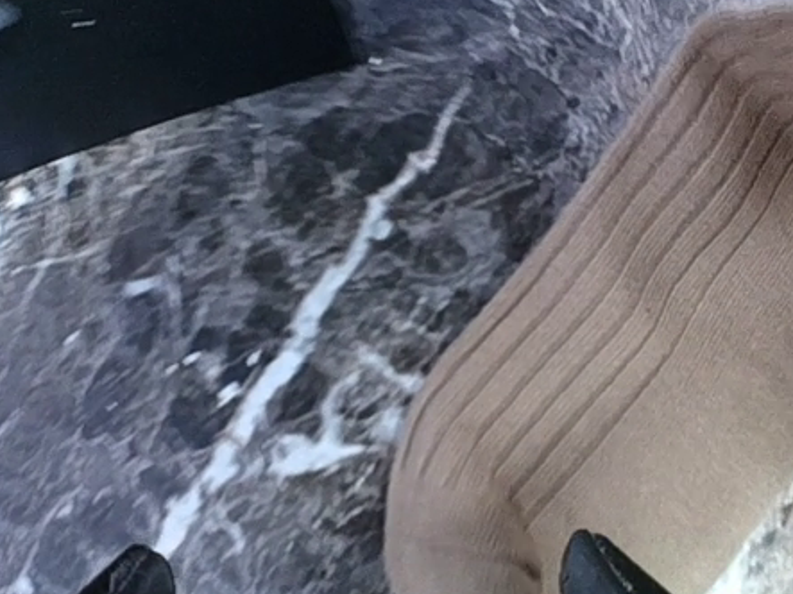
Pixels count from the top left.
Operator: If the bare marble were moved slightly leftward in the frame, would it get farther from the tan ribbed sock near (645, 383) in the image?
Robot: Yes
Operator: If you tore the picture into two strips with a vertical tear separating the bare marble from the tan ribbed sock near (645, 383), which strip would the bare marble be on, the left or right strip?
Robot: Left
